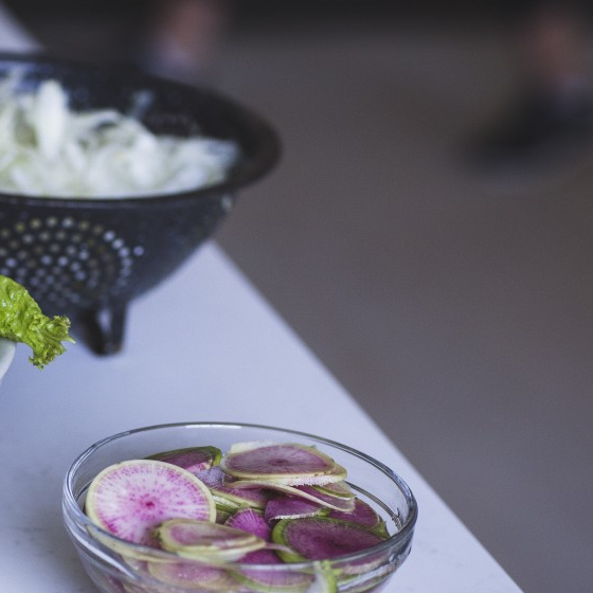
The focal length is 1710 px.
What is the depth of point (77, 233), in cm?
86.1
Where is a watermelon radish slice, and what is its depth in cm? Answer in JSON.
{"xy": [282, 463], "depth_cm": 72.4}
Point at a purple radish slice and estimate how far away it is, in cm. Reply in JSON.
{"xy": [145, 499], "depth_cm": 69.7}
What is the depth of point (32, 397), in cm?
88.2
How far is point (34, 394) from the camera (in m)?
0.89
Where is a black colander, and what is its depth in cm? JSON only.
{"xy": [61, 230], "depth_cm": 86.0}
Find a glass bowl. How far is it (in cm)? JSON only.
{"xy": [236, 586], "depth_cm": 65.0}
